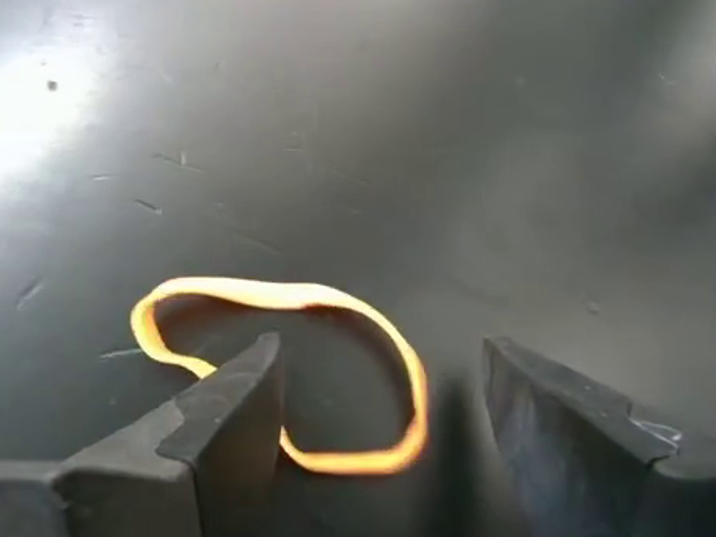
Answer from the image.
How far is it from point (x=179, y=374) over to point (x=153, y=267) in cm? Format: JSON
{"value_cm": 3.0}
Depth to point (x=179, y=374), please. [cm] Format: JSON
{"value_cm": 12.1}
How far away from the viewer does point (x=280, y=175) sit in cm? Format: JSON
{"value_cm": 14.3}
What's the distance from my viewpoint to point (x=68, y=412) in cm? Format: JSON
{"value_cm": 11.7}
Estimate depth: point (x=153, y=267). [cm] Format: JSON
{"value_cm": 13.1}
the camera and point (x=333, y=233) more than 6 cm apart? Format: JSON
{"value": true}
